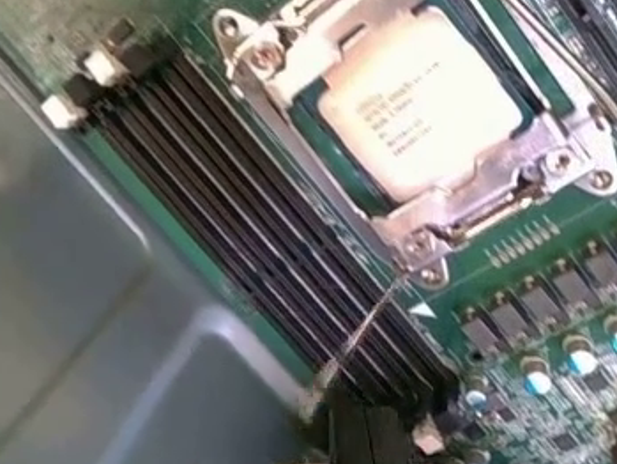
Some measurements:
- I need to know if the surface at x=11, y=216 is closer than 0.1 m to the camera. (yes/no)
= no
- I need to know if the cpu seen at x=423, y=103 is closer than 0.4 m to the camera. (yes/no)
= yes
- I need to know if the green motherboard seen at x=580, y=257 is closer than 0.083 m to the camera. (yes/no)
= no
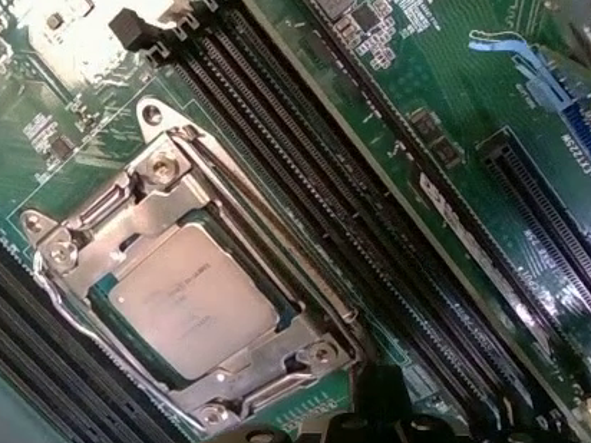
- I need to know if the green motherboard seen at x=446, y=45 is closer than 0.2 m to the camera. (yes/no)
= yes
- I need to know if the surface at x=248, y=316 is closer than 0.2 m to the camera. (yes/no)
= yes
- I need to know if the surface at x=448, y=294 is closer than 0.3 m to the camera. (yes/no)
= yes
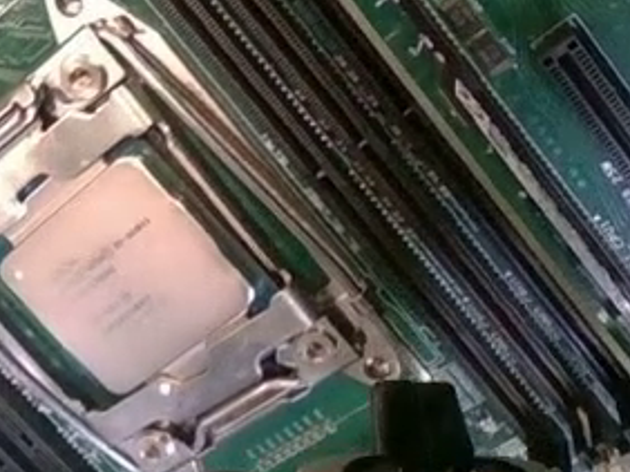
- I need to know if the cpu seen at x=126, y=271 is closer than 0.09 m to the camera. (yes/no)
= no
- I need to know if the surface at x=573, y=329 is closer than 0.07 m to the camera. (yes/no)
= no
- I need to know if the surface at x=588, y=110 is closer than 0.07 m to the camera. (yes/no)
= no
